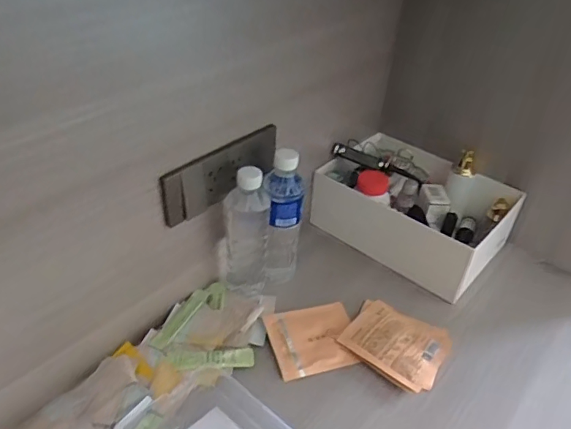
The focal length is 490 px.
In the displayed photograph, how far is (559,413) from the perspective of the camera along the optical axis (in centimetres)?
64.3

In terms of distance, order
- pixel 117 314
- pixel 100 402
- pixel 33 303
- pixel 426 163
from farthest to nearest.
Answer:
pixel 426 163 > pixel 117 314 > pixel 100 402 > pixel 33 303

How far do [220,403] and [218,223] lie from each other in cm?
24.9

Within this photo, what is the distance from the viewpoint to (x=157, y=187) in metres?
0.584

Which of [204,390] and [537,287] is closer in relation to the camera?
[204,390]

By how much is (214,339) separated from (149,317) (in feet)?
0.343

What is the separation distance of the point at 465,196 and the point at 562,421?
1.239 ft

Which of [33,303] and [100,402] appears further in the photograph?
[100,402]

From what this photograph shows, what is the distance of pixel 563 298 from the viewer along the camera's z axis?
776 millimetres

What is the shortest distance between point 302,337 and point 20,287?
0.362 meters

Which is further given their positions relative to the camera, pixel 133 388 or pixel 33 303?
pixel 133 388

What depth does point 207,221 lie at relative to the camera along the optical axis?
697mm

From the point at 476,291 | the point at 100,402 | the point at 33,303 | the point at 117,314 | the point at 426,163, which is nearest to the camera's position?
the point at 33,303

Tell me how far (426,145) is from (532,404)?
0.510 metres

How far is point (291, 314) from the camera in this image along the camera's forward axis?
72.1 centimetres

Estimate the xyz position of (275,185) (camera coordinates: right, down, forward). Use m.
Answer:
(-0.015, -0.042, 0.713)

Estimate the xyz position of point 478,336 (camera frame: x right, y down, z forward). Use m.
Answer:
(0.275, 0.174, 0.699)

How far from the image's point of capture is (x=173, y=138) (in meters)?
0.555

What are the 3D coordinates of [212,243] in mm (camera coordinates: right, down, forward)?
(-109, 43, 728)

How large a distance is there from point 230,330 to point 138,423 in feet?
0.538

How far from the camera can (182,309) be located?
687 mm

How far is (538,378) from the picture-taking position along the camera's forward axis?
66.8 cm

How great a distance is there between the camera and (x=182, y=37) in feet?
1.698
